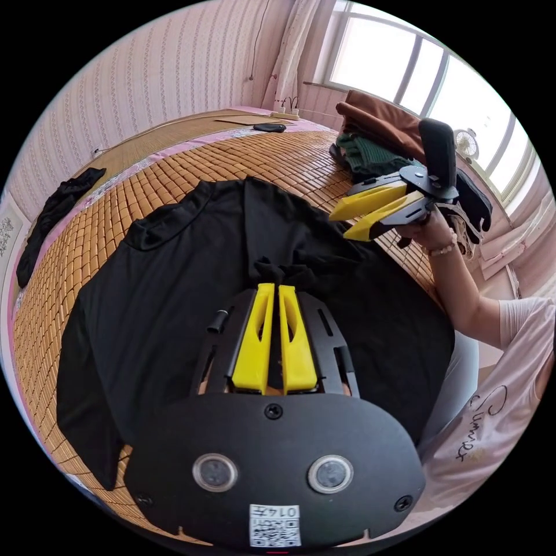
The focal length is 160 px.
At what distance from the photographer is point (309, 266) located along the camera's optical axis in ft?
0.806

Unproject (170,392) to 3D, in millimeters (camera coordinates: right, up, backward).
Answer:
(-125, -124, -137)

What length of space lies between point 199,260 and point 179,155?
0.508m

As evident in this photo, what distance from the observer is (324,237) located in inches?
11.12

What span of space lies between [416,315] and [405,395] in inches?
5.71

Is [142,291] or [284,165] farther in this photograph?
[284,165]

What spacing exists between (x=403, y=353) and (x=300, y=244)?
247 mm

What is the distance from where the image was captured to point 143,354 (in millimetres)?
150

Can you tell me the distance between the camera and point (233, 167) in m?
0.370

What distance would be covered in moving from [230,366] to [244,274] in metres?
0.176

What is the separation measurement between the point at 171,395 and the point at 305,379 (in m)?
0.176

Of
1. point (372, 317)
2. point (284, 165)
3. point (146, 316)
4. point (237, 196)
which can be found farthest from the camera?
point (284, 165)

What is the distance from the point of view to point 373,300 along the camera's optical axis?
23.7cm

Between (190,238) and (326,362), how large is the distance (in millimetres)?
274

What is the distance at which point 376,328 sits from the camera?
0.217 metres

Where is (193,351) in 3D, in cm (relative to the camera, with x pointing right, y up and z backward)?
(-10.3, -7.9, -16.8)

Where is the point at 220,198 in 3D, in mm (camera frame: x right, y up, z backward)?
(-121, 175, -296)

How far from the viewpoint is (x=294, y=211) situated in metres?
0.298

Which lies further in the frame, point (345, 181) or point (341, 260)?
point (345, 181)

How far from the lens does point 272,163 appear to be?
406 millimetres

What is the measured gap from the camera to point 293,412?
4.5 cm

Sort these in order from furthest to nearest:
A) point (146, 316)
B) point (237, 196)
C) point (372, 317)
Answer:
point (237, 196)
point (372, 317)
point (146, 316)

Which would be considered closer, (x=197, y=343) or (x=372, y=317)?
(x=197, y=343)
